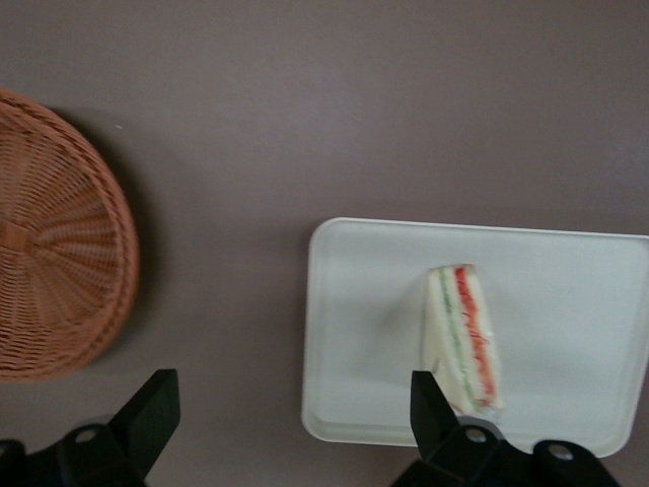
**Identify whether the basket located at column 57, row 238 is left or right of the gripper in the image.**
left

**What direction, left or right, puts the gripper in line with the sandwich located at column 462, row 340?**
right

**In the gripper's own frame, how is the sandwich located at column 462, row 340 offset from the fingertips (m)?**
right: 0.142 m, then down: 0.068 m, then forward: 0.199 m

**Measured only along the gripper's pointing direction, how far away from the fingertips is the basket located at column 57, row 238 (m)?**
0.258 m

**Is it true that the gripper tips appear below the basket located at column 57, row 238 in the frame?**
yes

